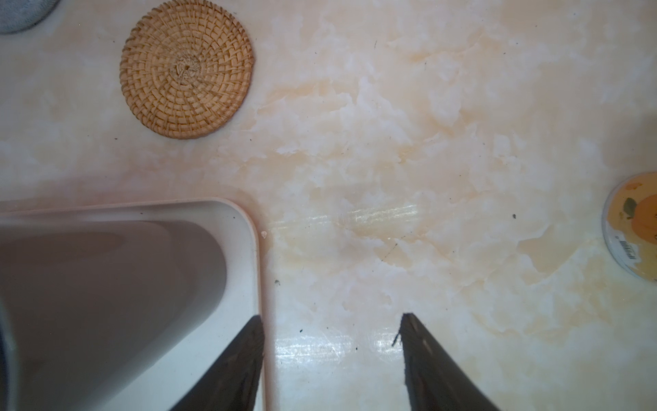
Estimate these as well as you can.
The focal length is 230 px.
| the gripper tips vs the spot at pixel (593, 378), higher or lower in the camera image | Higher. |
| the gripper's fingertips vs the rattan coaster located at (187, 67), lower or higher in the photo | Lower. |
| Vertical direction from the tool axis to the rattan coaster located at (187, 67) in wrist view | Up. |
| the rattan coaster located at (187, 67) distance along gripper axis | 149 mm. |
